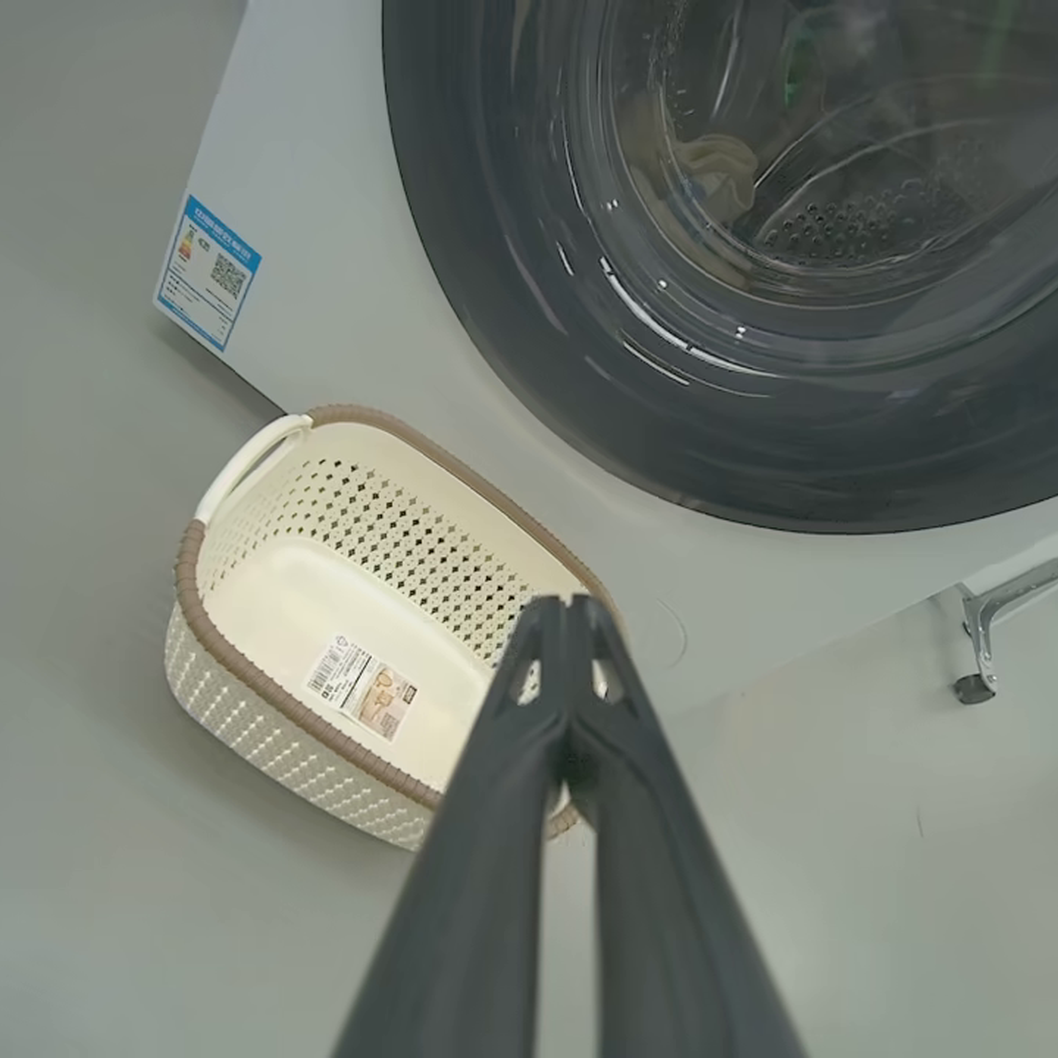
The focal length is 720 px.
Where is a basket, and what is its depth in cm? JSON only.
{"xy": [365, 563], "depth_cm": 59.3}
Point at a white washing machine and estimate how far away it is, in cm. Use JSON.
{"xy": [875, 288], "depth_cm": 43.8}
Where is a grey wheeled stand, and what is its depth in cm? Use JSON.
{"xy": [985, 604], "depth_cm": 128.3}
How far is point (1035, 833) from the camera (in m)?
1.109
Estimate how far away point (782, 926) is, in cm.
68.5
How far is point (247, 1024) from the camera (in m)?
0.400
